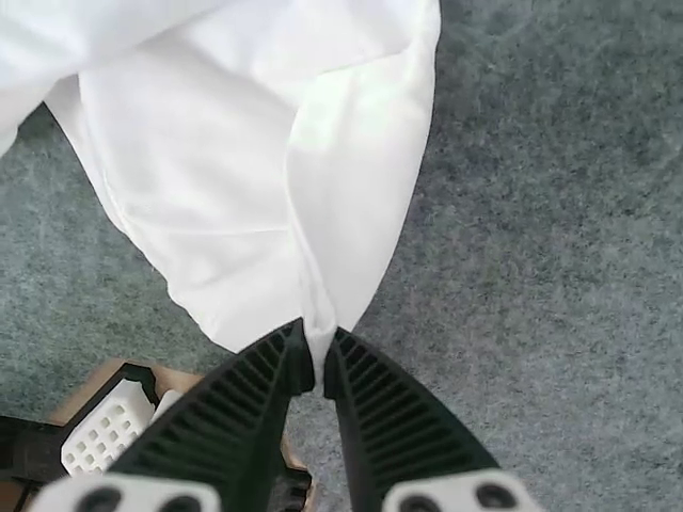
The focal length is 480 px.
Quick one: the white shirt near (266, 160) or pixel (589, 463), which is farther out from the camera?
pixel (589, 463)
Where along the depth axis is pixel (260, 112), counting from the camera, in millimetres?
183 mm
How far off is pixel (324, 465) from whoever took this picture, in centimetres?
27.8 cm
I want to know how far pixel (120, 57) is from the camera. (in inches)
6.9 in
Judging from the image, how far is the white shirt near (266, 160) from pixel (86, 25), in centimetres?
7.5 cm
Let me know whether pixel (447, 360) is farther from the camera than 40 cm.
no
